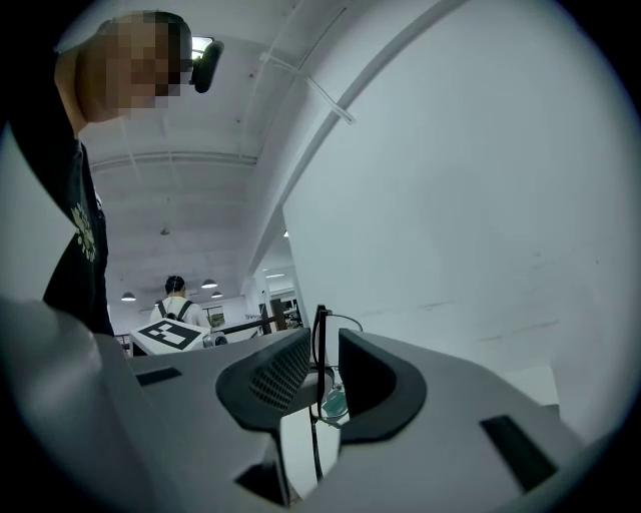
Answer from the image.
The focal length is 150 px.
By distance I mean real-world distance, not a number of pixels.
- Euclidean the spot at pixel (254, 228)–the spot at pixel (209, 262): 4.3 metres
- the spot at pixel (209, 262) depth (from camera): 5.1 metres
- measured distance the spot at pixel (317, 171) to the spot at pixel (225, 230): 4.3 metres
